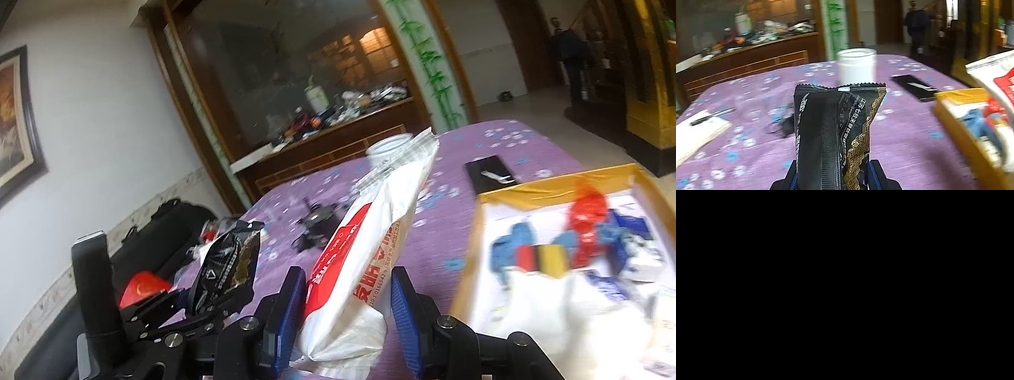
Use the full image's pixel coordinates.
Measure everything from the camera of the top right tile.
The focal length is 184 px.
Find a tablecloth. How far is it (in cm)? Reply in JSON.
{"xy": [903, 148], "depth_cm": 26.9}
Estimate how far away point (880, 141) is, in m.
0.288
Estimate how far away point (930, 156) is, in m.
0.244
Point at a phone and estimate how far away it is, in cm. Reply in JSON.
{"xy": [913, 87], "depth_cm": 44.1}
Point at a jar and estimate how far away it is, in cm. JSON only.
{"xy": [857, 65], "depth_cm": 38.1}
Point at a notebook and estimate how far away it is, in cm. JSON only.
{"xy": [690, 134], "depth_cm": 34.5}
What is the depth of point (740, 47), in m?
1.072
